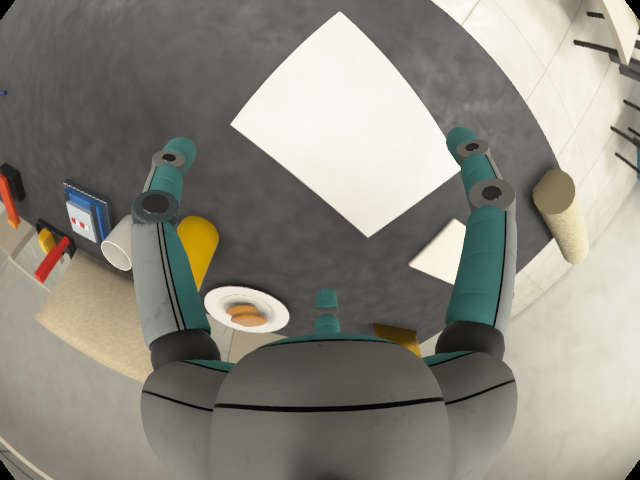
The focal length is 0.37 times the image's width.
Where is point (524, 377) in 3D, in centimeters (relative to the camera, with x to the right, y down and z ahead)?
(287.9, 193.6, 197.2)

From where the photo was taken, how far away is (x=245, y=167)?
1.224 feet

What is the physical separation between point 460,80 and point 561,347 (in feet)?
12.076

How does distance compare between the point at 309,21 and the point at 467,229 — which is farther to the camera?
the point at 309,21

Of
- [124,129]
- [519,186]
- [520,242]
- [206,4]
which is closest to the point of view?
[206,4]

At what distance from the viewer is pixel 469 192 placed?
0.084 metres

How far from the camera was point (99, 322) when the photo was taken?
0.406 m

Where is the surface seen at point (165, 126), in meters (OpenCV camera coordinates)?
(-0.266, -0.195, 0.308)

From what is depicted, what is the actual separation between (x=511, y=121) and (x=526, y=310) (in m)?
3.657

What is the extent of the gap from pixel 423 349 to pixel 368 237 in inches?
126.54

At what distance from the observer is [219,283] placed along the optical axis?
581 mm

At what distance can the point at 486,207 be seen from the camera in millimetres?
74

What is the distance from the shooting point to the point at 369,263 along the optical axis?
535 mm

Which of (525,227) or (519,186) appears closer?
(519,186)

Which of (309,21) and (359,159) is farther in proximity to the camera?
(359,159)

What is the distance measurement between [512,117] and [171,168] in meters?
0.516

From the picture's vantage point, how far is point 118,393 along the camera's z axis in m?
2.235

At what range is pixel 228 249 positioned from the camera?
0.499 meters

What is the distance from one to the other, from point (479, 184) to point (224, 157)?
37.8cm

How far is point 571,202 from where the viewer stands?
28.4cm

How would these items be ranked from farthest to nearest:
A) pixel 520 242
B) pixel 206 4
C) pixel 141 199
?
pixel 520 242
pixel 206 4
pixel 141 199

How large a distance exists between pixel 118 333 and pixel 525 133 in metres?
1.069

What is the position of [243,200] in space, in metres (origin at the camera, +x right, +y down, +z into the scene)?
(-0.143, -0.074, 0.417)
